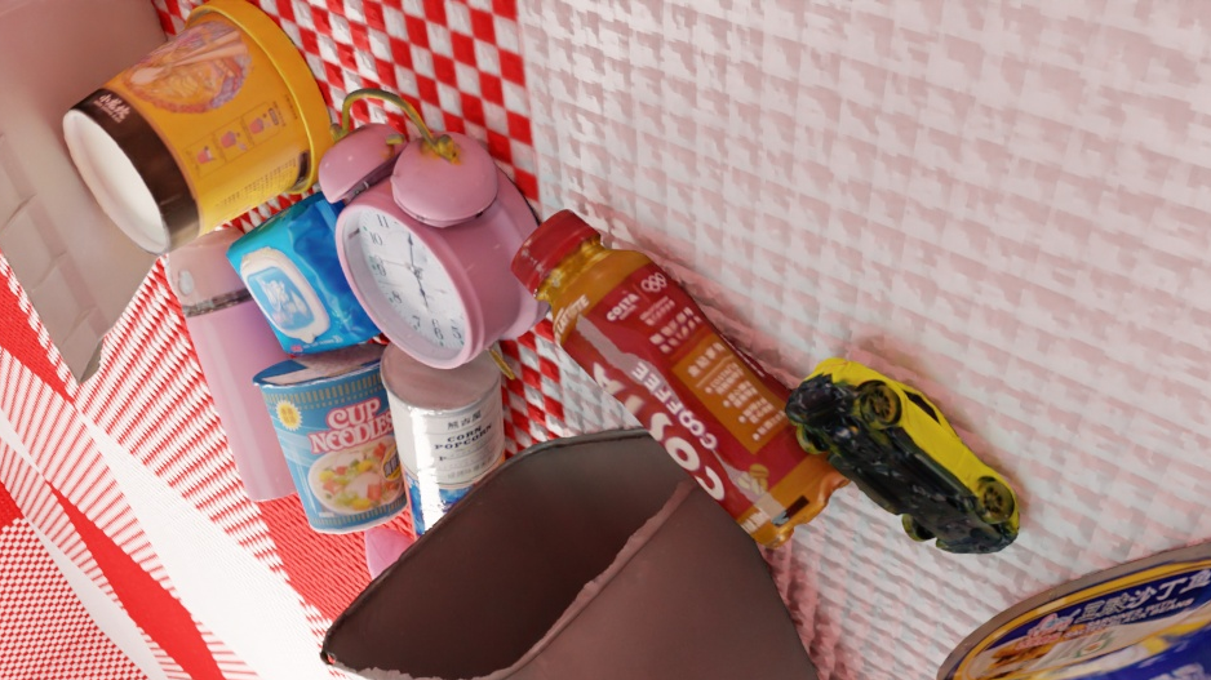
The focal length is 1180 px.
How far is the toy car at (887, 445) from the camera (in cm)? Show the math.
Edges: (808, 375), (1012, 542)
Physical size across the view ~ 10.6 cm
Size in pixels = sqrt((1012 - 808)**2 + (542 - 375)**2) = 264 px
Depth = focal length * physical size / size in pixels = 1180 * 10.6 / 264 = 47.4 cm
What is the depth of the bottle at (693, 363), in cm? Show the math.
Edges: (535, 228), (820, 513)
Physical size across the view ~ 18.1 cm
Size in pixels = sqrt((820 - 535)**2 + (513 - 228)**2) = 403 px
Depth = focal length * physical size / size in pixels = 1180 * 18.1 / 403 = 53.0 cm
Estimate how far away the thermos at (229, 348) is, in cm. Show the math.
Edges: (198, 237), (291, 495)
Physical size across the view ~ 20.5 cm
Size in pixels = sqrt((291 - 198)**2 + (495 - 237)**2) = 274 px
Depth = focal length * physical size / size in pixels = 1180 * 20.5 / 274 = 88.3 cm
